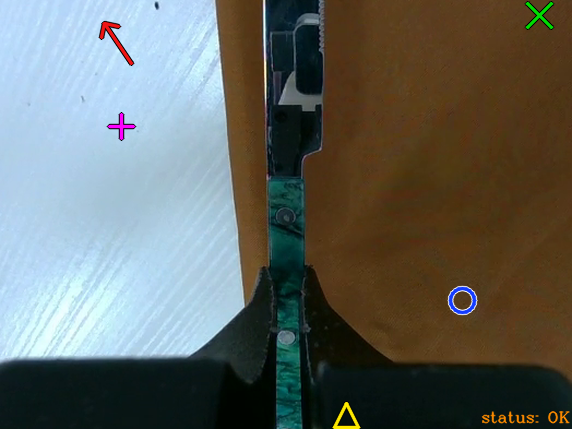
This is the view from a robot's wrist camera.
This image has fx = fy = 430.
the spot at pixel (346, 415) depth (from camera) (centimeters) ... 3.6
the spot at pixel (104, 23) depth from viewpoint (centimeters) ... 16.5
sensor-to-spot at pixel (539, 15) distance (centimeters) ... 13.4
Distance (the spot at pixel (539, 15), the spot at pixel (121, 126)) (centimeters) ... 16.1
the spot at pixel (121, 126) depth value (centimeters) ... 17.9
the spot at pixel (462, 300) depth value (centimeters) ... 17.5
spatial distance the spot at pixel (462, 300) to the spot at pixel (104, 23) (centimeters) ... 18.1
